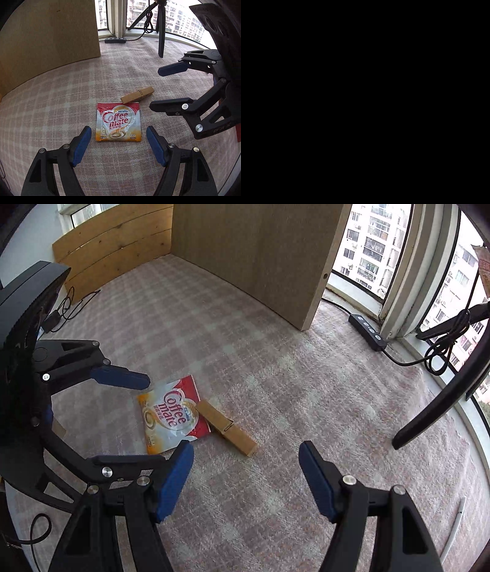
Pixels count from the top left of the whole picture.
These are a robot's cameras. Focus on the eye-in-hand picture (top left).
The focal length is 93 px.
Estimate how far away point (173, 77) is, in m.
0.177
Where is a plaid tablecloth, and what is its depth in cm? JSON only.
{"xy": [60, 105], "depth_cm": 14.4}
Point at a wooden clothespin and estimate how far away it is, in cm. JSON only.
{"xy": [137, 95], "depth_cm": 14.0}
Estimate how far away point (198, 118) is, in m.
0.060
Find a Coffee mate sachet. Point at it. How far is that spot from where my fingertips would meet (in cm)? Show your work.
Where the fingertips would meet: pixel (119, 126), depth ≈ 13.1 cm
Coffee mate sachet: pixel (118, 122), depth ≈ 12.8 cm
Forward = object depth − fingertip depth = 12.8 − 13.1 = -0.3 cm
Right of the fingertips ≈ 0.0 cm
Down from the fingertips ≈ -0.7 cm
Distance = √(forward² + right² + down²) = √((-0.3)² + 0.0² + (-0.7)²) = 0.8 cm
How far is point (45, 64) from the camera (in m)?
0.178
